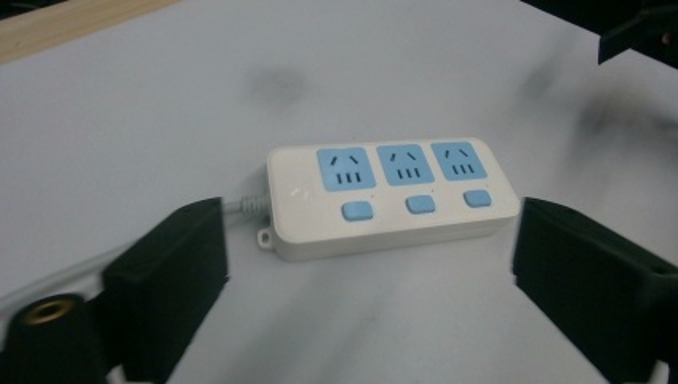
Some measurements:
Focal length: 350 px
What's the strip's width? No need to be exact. In reality, the strip is 7cm wide.
